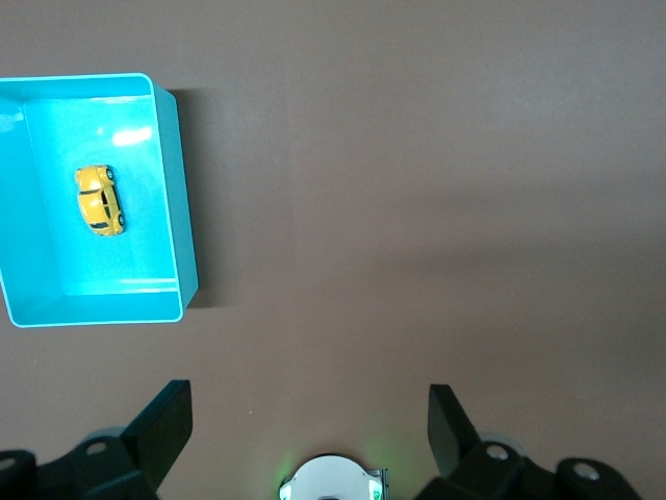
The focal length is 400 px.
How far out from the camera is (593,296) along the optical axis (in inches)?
26.17

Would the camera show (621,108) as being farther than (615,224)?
No

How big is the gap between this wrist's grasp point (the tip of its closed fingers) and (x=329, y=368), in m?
0.541

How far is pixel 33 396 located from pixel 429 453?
0.706 meters

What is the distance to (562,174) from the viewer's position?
61.5 centimetres

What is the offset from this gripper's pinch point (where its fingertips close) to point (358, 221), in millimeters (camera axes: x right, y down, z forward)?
(45, -114, 464)

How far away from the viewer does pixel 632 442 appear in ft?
2.418

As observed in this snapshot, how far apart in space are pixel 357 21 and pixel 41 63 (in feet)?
1.477

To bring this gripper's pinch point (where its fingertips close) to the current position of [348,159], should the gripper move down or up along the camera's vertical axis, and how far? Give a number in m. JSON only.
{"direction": "up", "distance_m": 0.204}

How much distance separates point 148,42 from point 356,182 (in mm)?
354

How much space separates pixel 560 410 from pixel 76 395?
85.4 centimetres

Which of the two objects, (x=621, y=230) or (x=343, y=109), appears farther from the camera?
(x=621, y=230)

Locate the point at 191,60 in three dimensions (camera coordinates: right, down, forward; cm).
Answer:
(-20.5, -27.4, 56.8)

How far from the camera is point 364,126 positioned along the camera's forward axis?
1.948 feet

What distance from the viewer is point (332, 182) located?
0.613 m

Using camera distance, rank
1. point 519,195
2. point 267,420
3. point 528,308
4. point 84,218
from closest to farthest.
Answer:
point 84,218
point 519,195
point 528,308
point 267,420

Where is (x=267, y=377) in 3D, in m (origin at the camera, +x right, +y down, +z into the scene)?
(-0.117, 0.211, 0.692)

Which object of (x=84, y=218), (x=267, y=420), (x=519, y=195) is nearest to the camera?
(x=84, y=218)

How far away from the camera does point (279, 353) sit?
681 mm

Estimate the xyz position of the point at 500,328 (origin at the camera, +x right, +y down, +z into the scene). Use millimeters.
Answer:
(275, 125, 676)

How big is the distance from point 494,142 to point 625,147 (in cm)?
20.3

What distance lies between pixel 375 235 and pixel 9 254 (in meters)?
0.518

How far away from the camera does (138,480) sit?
0.086 metres

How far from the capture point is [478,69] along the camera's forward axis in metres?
0.577

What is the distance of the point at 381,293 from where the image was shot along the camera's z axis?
0.657 metres

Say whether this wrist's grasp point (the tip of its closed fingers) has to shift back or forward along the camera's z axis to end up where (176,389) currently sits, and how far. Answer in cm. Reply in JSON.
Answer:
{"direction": "back", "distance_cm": 2.5}
